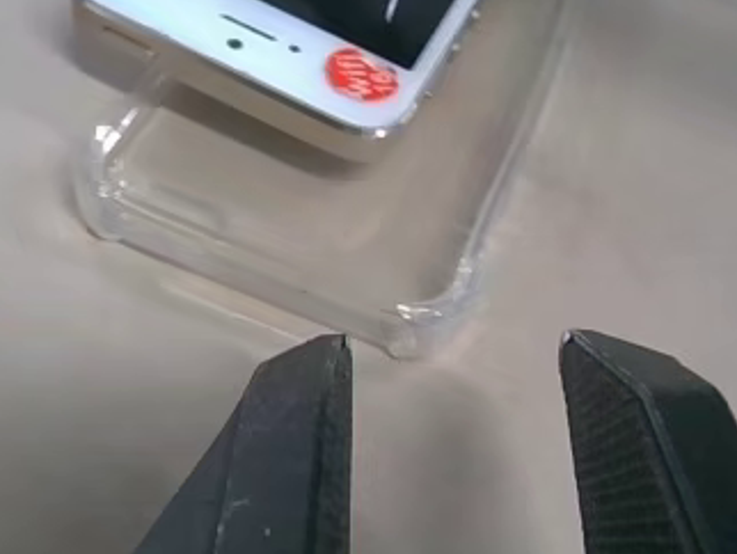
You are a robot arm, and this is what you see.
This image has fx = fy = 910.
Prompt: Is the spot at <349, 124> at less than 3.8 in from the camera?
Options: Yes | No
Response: No

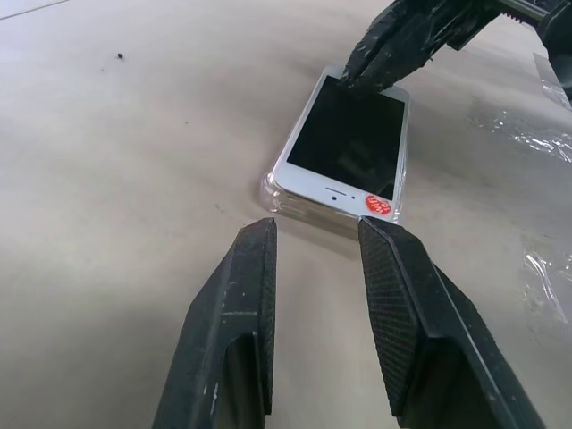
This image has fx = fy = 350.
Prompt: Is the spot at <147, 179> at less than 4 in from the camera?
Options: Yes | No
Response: No

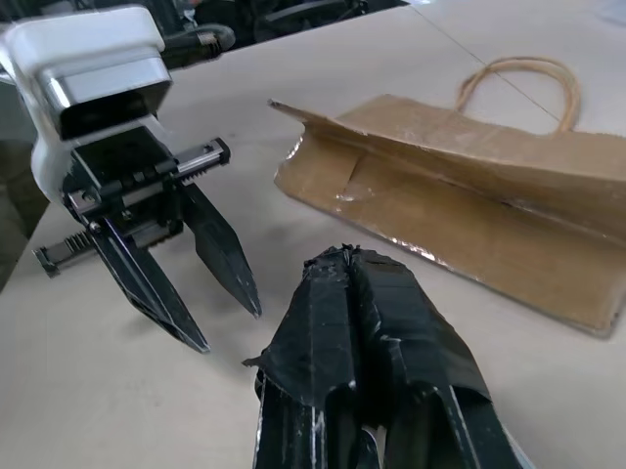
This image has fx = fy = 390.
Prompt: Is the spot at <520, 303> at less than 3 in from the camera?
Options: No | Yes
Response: No

